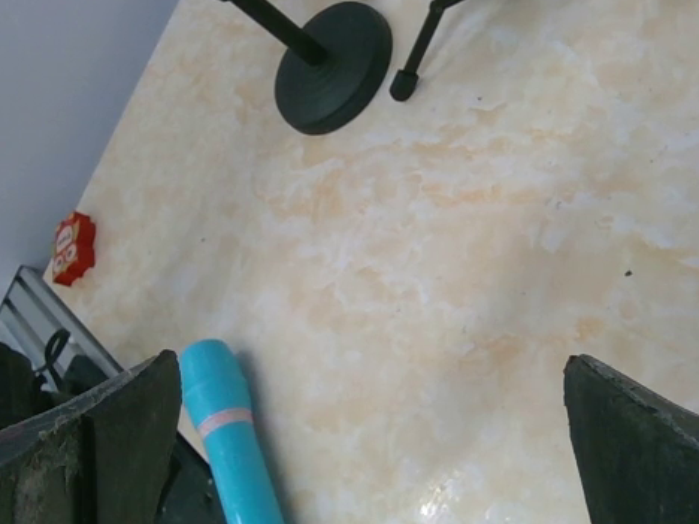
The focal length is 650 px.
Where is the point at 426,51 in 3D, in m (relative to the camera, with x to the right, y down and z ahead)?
(0.055, -0.149, 0.459)

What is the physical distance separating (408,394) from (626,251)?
14.9cm

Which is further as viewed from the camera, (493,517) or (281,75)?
(281,75)

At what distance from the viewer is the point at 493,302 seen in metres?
0.366

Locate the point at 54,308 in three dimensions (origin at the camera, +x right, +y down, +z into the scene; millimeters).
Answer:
(-307, 49, 691)

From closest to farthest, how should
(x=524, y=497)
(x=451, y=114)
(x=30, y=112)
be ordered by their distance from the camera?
(x=524, y=497), (x=451, y=114), (x=30, y=112)

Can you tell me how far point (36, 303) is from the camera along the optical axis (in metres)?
0.719

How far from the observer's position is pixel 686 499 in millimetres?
85

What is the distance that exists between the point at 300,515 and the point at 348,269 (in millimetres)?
163

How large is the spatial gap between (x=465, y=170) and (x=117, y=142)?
0.457 m

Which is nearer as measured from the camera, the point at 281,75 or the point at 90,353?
the point at 281,75

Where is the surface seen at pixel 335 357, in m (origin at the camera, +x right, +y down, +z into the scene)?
(-0.009, 0.063, 0.429)

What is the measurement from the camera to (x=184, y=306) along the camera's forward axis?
1.813 ft

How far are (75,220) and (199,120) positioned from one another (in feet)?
0.595

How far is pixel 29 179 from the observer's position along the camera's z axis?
74.4 centimetres

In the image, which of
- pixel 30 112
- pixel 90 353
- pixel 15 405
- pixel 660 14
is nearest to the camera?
pixel 660 14

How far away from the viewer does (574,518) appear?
0.302m

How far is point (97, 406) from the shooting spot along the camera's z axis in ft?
0.357

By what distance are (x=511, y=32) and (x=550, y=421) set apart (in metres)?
0.249

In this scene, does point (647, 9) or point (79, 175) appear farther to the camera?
point (79, 175)

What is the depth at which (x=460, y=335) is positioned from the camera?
373 millimetres

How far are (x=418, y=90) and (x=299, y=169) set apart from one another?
115 millimetres

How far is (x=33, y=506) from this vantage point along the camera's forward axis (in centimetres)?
8.7
